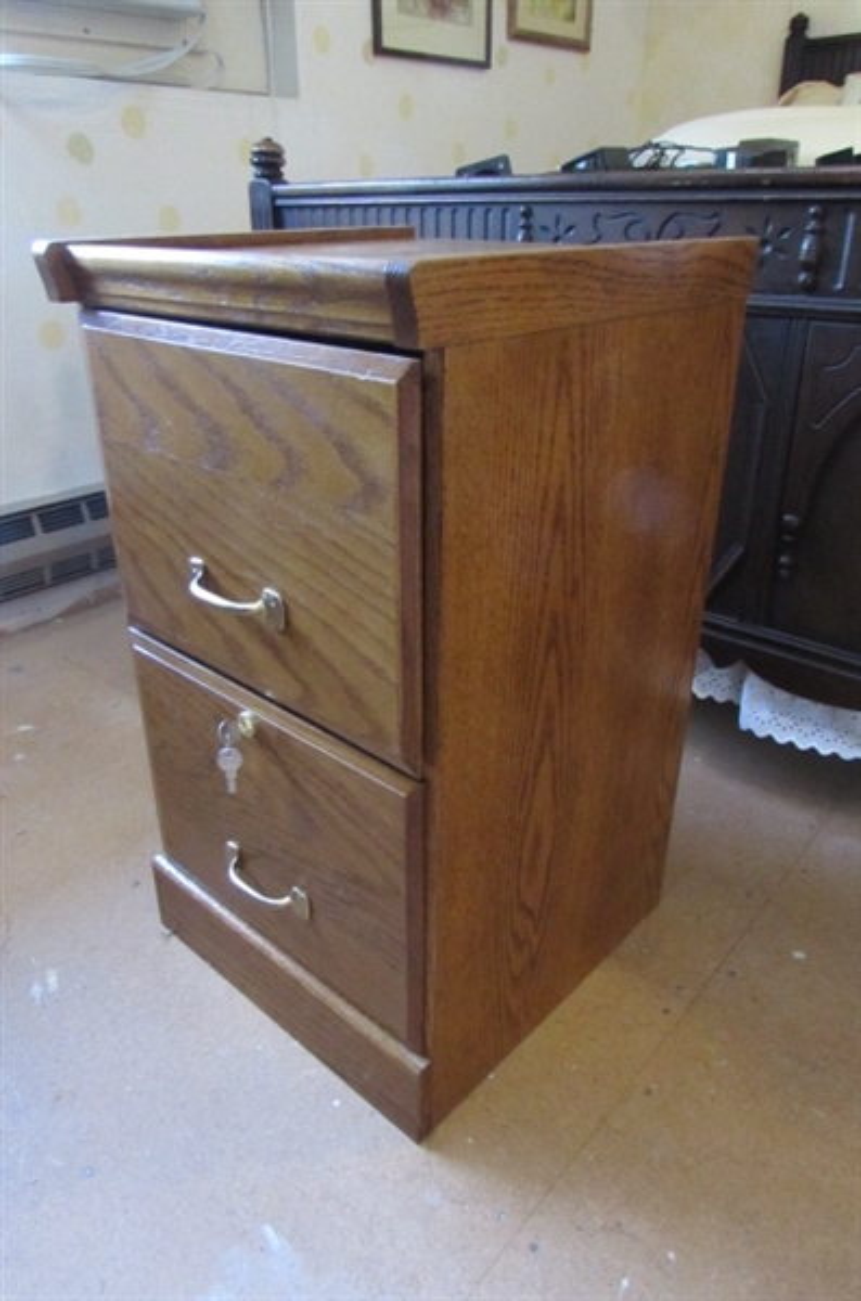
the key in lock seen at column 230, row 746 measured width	2.6 centimeters
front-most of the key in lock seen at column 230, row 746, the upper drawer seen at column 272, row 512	The upper drawer
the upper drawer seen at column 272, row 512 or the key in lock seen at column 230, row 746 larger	The upper drawer
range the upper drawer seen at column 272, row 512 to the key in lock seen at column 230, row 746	23.7 centimeters
